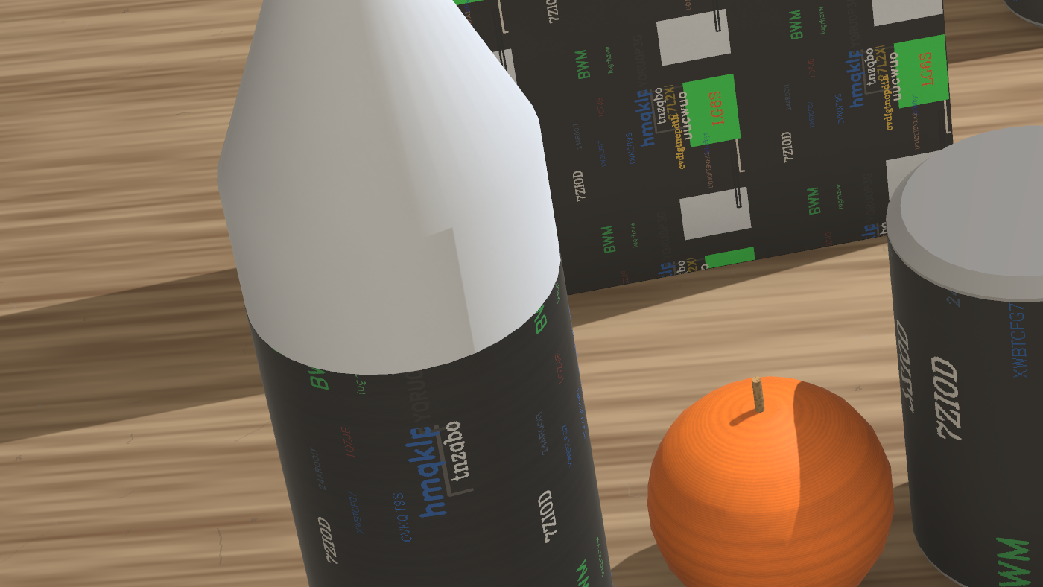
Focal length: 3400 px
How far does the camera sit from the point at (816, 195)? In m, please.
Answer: 1.037 m
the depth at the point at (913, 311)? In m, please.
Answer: 0.868 m
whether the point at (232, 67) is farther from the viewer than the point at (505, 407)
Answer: Yes
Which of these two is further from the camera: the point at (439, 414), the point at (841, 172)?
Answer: The point at (841, 172)
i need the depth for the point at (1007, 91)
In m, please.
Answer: 1.104 m
